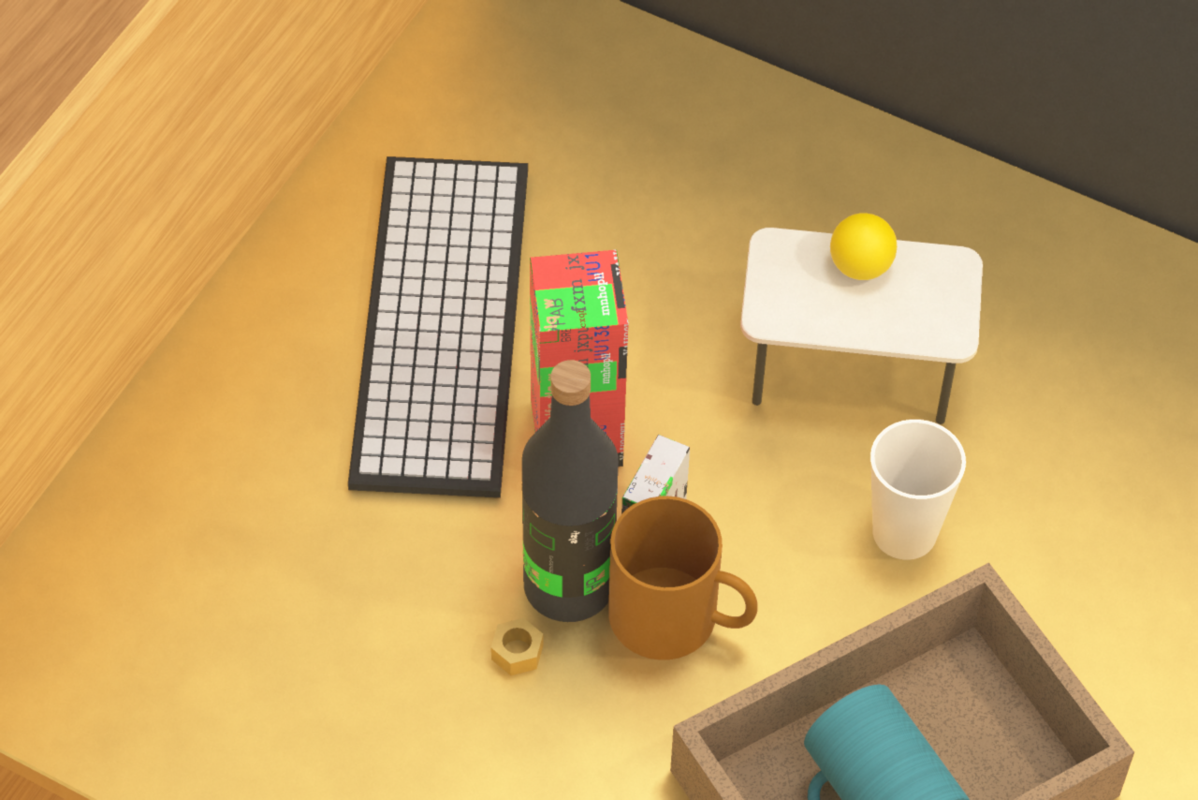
Query: How much distance separates the camera from the box at (580, 332)? A rough figure will do.
Result: It's about 2.4 m away.
Query: Depth of the spot at (872, 489) from the viewer? A rough figure will do.
Result: Roughly 2.5 m from the viewpoint.
Query: I'm checking: the keyboard at (440, 329) further than 5.9 m from the camera? (yes/no)
Result: No.
Query: For this image, determine the depth of the ball at (863, 246). A rough figure will do.
Result: Roughly 2.5 m.
Query: Compute the depth of the spot at (1005, 697) in camera coordinates. A rough figure will do.
Result: Roughly 2.5 m.
Query: Find the depth of the spot at (854, 734). A rough figure will do.
Result: Approximately 2.3 m.
